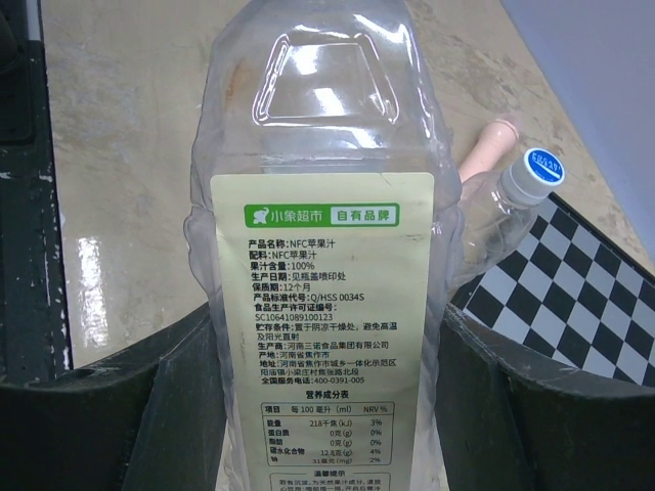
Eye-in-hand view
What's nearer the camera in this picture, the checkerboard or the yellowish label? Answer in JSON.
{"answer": "yellowish label"}
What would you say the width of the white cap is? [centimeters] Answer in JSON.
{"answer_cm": 3.8}
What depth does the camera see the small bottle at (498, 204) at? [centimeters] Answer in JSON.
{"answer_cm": 27.0}
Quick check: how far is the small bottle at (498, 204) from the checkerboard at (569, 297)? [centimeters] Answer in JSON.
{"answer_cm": 26.4}
